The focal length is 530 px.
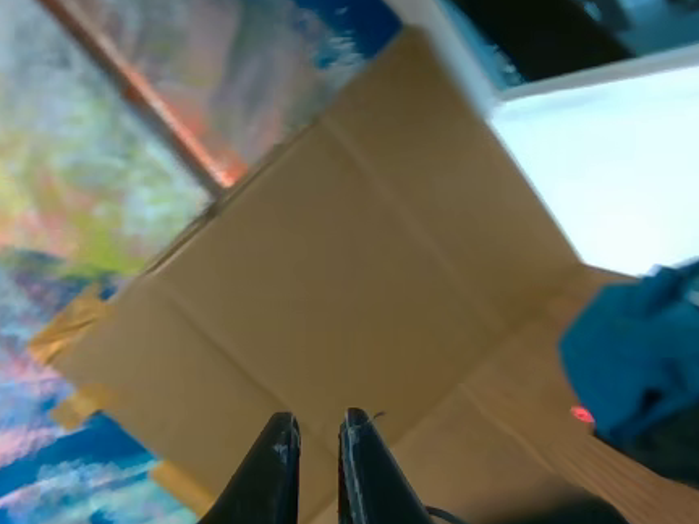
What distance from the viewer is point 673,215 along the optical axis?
73.3 cm

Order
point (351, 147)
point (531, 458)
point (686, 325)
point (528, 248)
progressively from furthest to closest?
point (528, 248), point (351, 147), point (531, 458), point (686, 325)

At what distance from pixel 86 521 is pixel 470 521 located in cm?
64.0

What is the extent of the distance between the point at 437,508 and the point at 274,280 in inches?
17.41

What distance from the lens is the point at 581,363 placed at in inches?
25.50

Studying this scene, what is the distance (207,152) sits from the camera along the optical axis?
0.831 metres

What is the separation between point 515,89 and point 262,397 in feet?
2.196

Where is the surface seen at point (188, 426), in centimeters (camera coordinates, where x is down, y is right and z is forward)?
(28.3, -27.8, 89.0)

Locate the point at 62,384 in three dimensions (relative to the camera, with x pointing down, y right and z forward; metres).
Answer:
(0.199, -0.468, 0.827)

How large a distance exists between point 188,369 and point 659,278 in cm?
69.9

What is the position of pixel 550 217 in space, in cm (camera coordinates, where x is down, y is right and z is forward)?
(-8.3, 37.5, 100.3)

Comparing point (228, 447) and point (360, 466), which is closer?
point (360, 466)

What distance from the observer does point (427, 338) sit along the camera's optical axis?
0.981 meters

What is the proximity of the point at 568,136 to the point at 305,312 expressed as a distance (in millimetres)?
499

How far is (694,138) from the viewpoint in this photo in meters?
0.610

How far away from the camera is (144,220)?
82.1cm

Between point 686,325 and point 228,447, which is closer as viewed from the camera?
point 686,325

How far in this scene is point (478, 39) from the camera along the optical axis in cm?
88.4

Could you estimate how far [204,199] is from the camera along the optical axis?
2.762 ft

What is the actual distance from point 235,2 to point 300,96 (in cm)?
17.2

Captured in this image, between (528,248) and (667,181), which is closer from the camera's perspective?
(667,181)

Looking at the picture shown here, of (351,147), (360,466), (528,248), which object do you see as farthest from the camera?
(528,248)

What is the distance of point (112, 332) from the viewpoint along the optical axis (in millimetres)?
829
